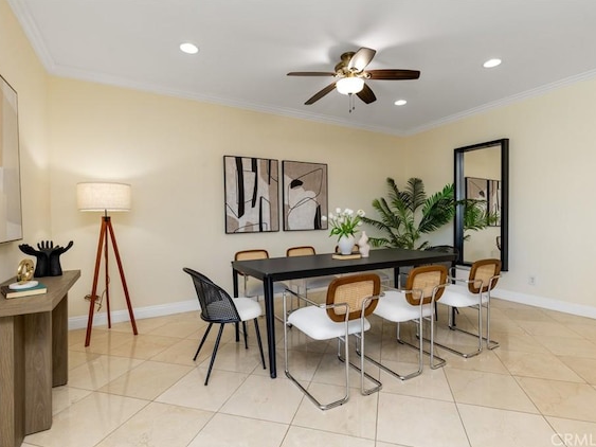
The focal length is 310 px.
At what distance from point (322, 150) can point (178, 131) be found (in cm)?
208

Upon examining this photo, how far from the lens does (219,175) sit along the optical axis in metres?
4.03

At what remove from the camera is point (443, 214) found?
4.52 metres

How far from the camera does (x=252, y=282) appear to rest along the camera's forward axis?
4.01 metres

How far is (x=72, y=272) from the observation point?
234cm

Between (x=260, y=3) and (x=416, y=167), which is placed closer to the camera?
(x=260, y=3)

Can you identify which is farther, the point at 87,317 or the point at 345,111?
the point at 345,111

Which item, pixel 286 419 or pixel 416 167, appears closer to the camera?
pixel 286 419

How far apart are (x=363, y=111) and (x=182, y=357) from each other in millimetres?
3891

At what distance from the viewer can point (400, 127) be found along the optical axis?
5.36 m

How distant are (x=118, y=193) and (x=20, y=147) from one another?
2.56 feet

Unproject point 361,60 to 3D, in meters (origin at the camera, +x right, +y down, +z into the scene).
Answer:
(0.51, -1.30, 2.47)

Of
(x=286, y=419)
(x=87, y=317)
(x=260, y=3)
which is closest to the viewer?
(x=286, y=419)

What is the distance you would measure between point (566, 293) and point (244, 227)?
3.99 m

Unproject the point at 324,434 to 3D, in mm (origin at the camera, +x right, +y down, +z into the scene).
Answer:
(143, 1133, 1669)

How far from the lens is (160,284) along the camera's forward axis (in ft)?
12.2

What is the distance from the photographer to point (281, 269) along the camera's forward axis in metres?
2.37

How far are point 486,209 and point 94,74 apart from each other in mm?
5075

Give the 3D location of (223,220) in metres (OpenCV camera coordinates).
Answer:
(-0.96, -0.04, 4.06)

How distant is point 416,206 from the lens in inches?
210

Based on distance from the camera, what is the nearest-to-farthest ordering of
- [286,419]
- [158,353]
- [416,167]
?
[286,419] → [158,353] → [416,167]

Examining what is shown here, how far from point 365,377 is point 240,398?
889mm

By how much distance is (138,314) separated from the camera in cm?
360
